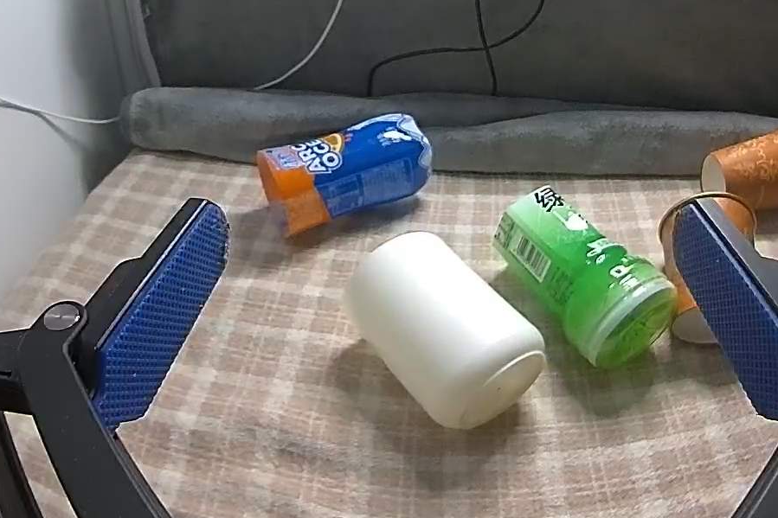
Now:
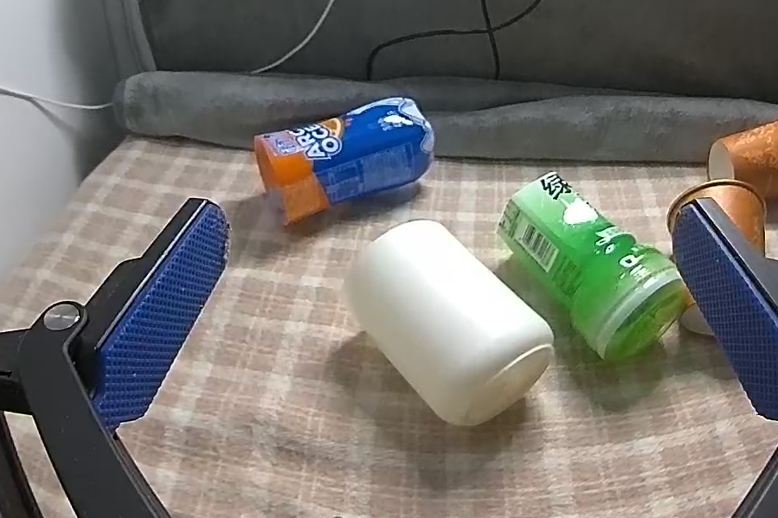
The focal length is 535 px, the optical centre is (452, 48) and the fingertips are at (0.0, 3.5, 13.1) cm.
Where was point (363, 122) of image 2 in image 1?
[363, 137]
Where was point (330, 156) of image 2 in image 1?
[330, 170]
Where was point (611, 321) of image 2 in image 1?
[601, 329]
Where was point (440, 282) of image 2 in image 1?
[437, 291]
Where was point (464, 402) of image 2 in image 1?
[460, 406]
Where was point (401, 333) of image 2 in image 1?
[399, 340]
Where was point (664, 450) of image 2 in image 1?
[654, 453]
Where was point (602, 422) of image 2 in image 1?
[594, 426]
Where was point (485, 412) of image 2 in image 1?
[480, 416]
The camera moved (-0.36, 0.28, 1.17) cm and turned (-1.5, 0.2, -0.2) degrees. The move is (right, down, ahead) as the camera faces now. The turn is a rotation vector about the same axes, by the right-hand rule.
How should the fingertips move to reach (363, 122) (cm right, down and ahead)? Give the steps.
Same point in image 1: (363, 137)
Lens distortion: small
Corrected for the turn = (363, 137) rotated by (1.5, -0.2, 0.2) degrees = (361, 122)
Shift in x = 361 - 363 = -2 px, too small to triangulate
Depth ≈ 36.3 cm
Right of the camera = (x - centre x) * depth / focal length = (363 - 452) * 36.3 / 535 = -6.0 cm
Down from the camera = (y - centre y) * depth / focal length = (122 - 48) * 36.3 / 535 = 5.0 cm
Offset = (right, down, depth) - fingertips = (-6.0, 5.0, 36.3) - (0.0, 3.5, 13.1) = (-6.0, 1.5, 23.2) cm
Between the fingers? no
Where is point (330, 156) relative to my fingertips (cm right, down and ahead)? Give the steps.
Same point in image 1: (330, 170)
Lens distortion: small
Corrected for the turn = (330, 170) rotated by (1.5, -0.2, 0.2) degrees = (328, 155)
Shift in x = 328 - 330 = -2 px, too small to triangulate
Depth ≈ 33.8 cm
Right of the camera ≈ -8.0 cm
Down from the camera ≈ 7.0 cm
Offset = (right, down, depth) - fingertips = (-8.0, 7.0, 33.8) - (0.0, 3.5, 13.1) = (-8.0, 3.5, 20.7) cm
Between the fingers? no
